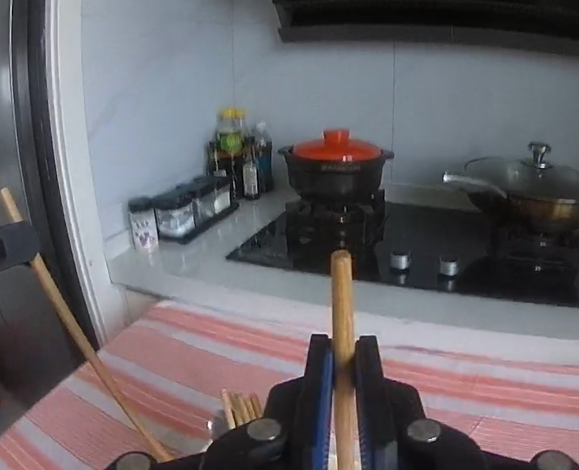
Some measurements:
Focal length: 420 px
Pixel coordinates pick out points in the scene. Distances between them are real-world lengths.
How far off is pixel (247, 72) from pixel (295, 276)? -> ~72 centimetres
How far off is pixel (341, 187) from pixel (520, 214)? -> ~36 centimetres
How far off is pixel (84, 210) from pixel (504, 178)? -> ~81 centimetres
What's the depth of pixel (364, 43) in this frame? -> Approximately 104 centimetres.
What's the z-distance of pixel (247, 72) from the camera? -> The camera is 120 centimetres from pixel (247, 72).
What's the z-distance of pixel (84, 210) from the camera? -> Around 78 centimetres.
